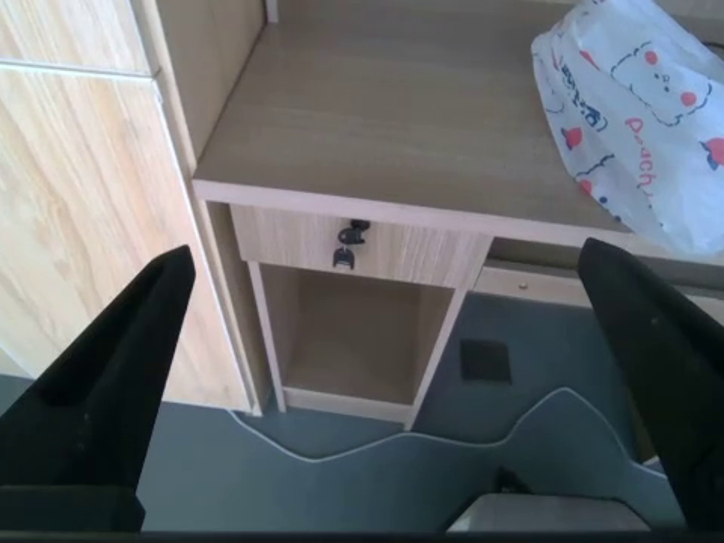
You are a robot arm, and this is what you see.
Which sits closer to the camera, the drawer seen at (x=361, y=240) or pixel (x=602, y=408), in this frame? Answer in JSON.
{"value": "drawer seen at (x=361, y=240)"}
